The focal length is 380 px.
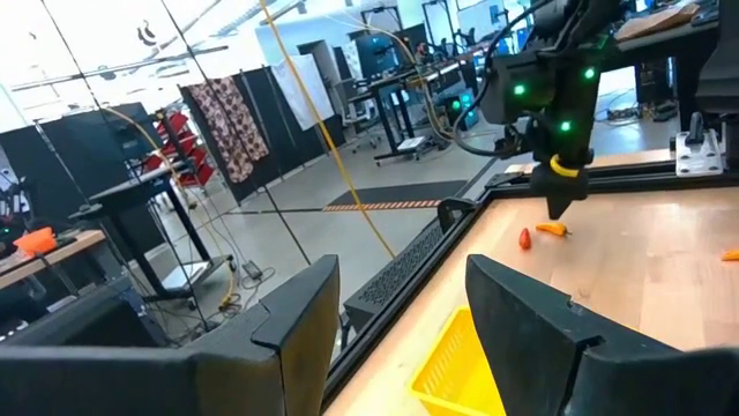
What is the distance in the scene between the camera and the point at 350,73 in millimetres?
5086

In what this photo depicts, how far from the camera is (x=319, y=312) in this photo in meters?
0.075

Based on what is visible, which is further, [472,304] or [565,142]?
[565,142]

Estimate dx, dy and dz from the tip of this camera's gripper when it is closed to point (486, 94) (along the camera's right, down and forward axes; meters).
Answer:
(0.122, -0.155, 0.323)

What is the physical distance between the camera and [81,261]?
2.174 metres

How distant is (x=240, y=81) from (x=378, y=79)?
2157mm

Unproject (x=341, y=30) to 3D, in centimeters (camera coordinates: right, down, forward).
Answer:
(-43.4, -251.0, 517.2)

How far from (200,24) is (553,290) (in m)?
6.038

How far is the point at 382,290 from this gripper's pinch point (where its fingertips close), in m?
0.956

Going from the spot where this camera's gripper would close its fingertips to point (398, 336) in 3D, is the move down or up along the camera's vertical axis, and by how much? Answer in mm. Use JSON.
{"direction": "down", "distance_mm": 131}

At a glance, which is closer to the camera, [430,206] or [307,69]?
[430,206]

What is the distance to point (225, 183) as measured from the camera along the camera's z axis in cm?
490.4

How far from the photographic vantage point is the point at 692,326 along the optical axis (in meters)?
0.332

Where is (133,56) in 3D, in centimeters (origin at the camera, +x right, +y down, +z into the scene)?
(-289.2, -188.0, 447.8)

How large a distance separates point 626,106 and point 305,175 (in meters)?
3.913

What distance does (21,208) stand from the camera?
2222 millimetres

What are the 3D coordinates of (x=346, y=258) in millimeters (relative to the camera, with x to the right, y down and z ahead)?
(-179, 327, 2630)

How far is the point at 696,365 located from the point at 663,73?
4.242 metres

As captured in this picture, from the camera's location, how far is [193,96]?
453.5 centimetres

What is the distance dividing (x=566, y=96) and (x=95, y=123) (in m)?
3.151

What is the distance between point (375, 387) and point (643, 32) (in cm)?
112.5

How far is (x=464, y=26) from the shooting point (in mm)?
4682

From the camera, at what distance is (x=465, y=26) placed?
4682 mm

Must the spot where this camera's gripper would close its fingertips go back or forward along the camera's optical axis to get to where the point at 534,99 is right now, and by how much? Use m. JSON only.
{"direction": "forward", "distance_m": 0.300}

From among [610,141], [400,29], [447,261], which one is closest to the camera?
[447,261]

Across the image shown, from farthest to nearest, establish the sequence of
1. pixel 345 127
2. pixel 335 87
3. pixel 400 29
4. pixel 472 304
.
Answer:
pixel 345 127
pixel 335 87
pixel 400 29
pixel 472 304

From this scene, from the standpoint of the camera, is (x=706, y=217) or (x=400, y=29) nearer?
(x=706, y=217)
